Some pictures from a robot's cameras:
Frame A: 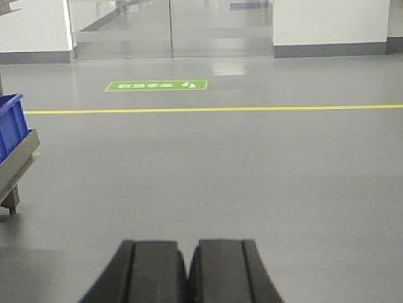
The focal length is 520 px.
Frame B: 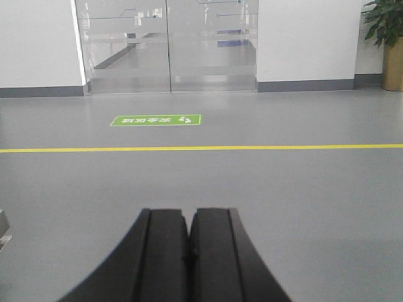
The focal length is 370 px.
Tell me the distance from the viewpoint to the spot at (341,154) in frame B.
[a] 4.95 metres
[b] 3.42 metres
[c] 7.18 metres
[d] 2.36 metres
d

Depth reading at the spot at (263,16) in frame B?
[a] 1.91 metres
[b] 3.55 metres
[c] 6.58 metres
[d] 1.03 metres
b

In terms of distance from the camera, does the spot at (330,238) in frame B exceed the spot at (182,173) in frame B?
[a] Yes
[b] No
b

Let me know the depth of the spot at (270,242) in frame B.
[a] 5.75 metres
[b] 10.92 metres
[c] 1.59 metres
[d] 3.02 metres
c

